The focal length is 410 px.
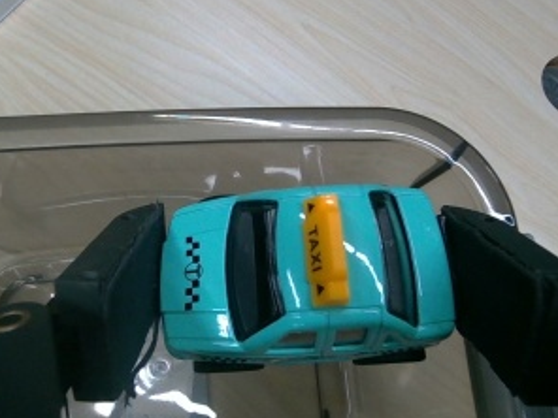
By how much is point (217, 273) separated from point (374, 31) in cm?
25.0

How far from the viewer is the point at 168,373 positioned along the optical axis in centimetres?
21.2

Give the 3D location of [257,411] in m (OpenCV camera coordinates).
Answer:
(-0.012, 0.105, 0.214)

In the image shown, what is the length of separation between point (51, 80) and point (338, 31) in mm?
185

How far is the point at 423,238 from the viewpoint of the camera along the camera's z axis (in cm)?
8.1

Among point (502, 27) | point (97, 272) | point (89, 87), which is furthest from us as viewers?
point (502, 27)

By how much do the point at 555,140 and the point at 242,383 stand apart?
24.8 centimetres

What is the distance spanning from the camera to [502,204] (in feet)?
0.369

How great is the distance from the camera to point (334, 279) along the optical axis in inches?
2.78

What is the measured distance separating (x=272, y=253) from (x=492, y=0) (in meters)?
0.306

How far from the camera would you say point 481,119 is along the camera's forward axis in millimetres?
268

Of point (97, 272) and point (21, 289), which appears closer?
point (97, 272)

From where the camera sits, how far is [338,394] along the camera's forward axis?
0.220 m

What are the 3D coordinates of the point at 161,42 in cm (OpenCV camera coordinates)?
(-7.5, -10.7, 25.7)

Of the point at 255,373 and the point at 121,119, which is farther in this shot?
the point at 255,373

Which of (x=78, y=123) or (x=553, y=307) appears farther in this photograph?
(x=78, y=123)

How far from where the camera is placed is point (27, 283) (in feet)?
0.708

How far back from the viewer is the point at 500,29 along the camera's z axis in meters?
0.286

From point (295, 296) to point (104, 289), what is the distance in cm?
3.1

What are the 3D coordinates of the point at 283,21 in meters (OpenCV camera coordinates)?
(0.003, -0.124, 0.269)

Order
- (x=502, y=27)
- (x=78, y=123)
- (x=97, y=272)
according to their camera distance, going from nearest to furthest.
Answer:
(x=97, y=272) < (x=78, y=123) < (x=502, y=27)

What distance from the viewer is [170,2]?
0.866 feet

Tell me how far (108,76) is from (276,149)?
0.179m
